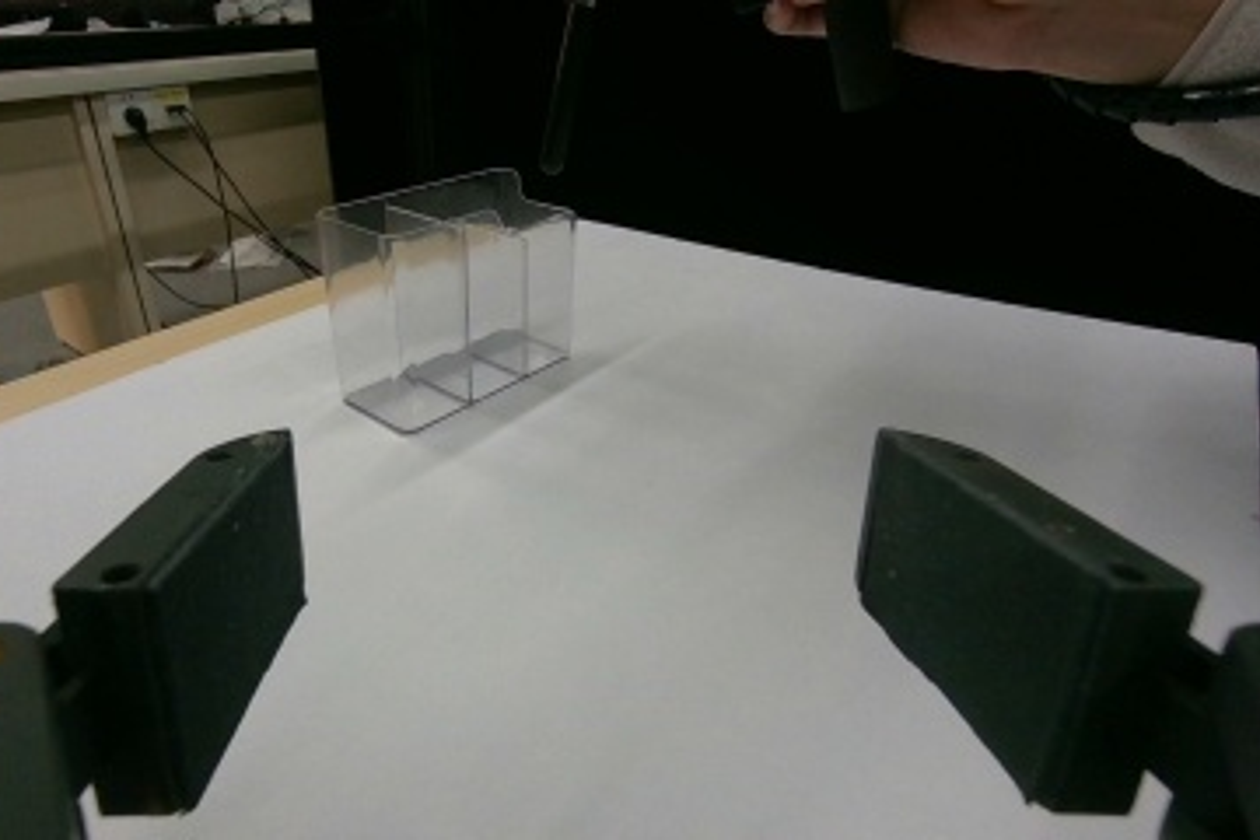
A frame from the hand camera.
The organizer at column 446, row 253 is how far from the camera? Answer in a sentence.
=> From the lens, the organizer at column 446, row 253 is about 34.6 cm away.
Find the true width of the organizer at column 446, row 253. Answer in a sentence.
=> Width-wise, the organizer at column 446, row 253 comes in at 13.0 cm.
